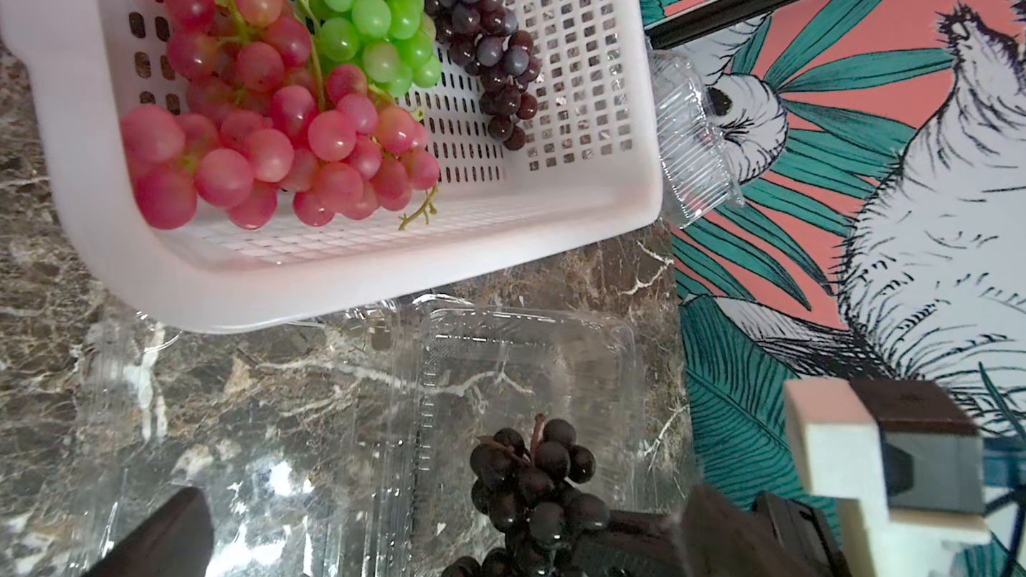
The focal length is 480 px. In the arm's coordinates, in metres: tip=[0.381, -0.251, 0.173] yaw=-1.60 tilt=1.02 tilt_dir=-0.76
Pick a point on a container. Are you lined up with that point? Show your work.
Container: at (509, 356)
Spot straight below the gripper: (166, 431)
Offset right in the picture ≈ 0.235 m
Offset up in the picture ≈ 0.026 m
Picture right, in the arm's axes = (cos(yaw), sin(yaw)) = (cos(-1.60), sin(-1.60)) = (-0.029, -1.000)
Picture up, in the arm's axes = (-sin(yaw), cos(yaw)) = (1.000, -0.029)
Move = offset right × picture right + offset up × picture up = 0.235 × (-0.029, -1.000) + 0.026 × (1.000, -0.029) = (0.019, -0.236) m
New position = tip + move = (0.381, -0.251) + (0.019, -0.236) = (0.400, -0.487) m
Length of the move = √(0.019² + (-0.236)²) = 0.237 m
Lined up (within 0.02 m)? 0.237 ≥ 0.02, so no
